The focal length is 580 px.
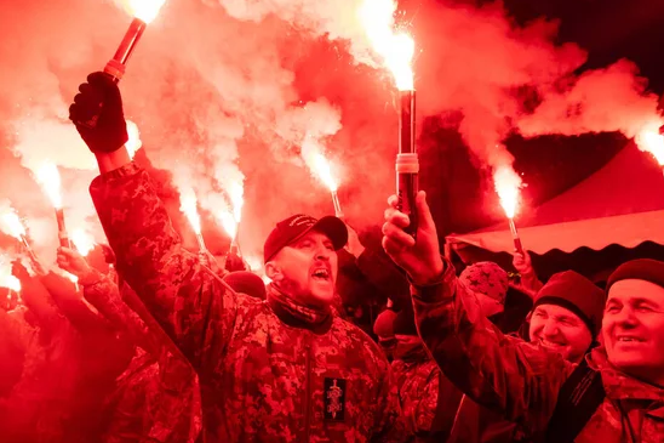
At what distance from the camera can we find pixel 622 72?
6938mm

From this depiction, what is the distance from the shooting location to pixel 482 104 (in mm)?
7354

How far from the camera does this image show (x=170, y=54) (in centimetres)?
702

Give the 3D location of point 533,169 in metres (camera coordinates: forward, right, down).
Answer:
(8.05, 2.81, -0.73)

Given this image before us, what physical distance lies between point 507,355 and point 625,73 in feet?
19.7

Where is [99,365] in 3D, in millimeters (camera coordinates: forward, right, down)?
(5276, -2135, 1326)

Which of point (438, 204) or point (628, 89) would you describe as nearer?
point (628, 89)

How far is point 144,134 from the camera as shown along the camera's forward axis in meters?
8.08

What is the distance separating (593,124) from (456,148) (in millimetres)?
2374

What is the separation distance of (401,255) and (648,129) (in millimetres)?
5534

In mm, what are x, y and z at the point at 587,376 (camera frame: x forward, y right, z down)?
(2222, 977, 594)

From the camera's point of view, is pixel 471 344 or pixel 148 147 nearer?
pixel 471 344

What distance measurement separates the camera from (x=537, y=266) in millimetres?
7170

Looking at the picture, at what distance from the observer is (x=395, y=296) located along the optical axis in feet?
14.4

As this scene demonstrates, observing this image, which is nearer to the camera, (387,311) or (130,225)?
(130,225)

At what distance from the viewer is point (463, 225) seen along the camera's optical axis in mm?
9035

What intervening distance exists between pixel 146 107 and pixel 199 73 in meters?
0.85

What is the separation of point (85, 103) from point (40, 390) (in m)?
4.92

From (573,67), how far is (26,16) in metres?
6.63

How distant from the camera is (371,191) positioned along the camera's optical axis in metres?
9.21

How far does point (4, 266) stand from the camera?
551 inches

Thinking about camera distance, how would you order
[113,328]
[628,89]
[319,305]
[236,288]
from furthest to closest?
[628,89], [113,328], [236,288], [319,305]

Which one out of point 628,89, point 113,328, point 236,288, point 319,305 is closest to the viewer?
point 319,305
